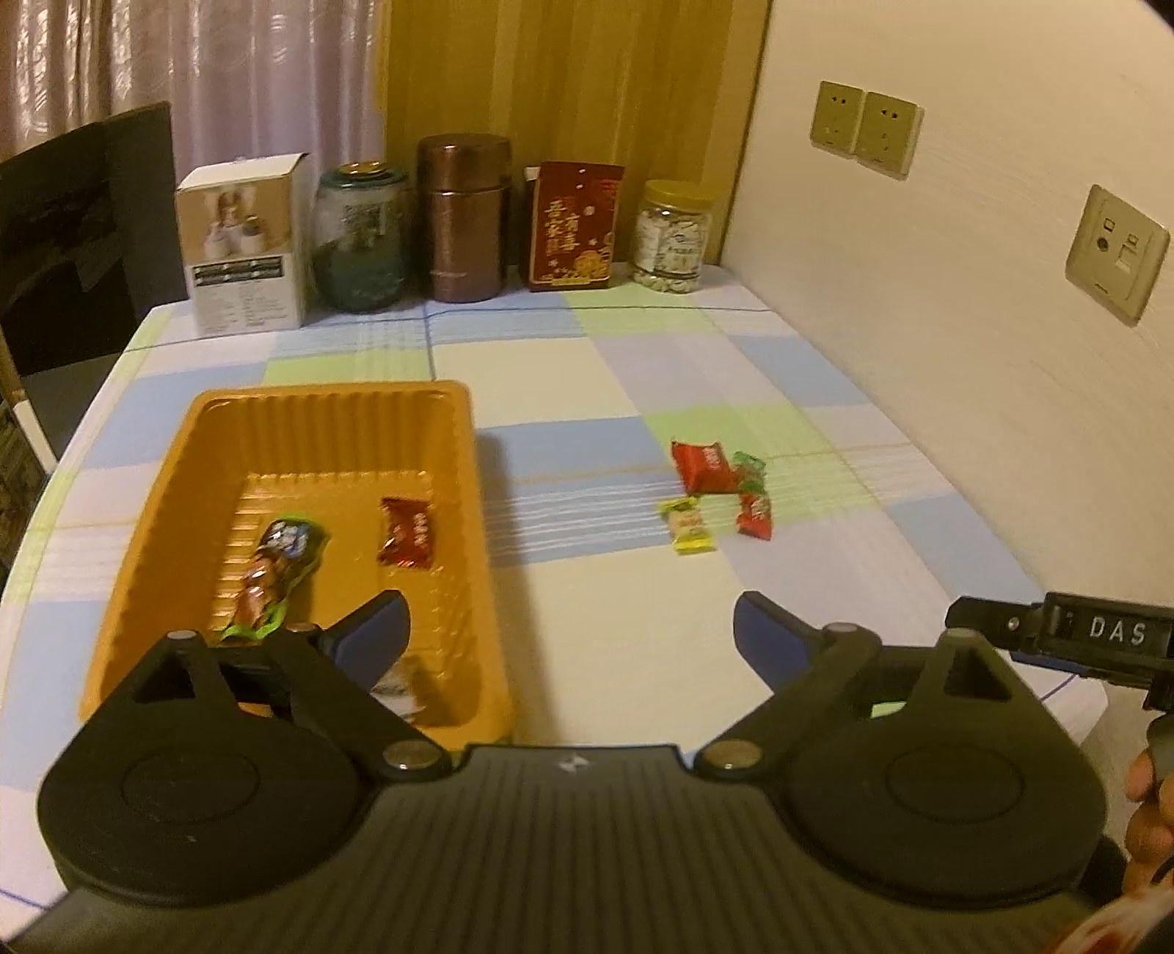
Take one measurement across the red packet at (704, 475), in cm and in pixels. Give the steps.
Physical span ≈ 3.6 cm
Edges: (703, 445), (705, 493)
Apparent span = √((705 - 703)² + (493 - 445)²) = 48 px
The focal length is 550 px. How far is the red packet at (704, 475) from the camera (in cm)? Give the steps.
Depth = focal length · physical span / apparent span = 550 · 3.6 / 48 = 41.2 cm
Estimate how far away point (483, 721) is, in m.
0.207
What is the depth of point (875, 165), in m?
0.476
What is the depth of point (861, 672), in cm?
7.7
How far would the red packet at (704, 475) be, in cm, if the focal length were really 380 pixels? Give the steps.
Depth = focal length · physical span / apparent span = 380 · 3.6 / 48 = 28.5 cm
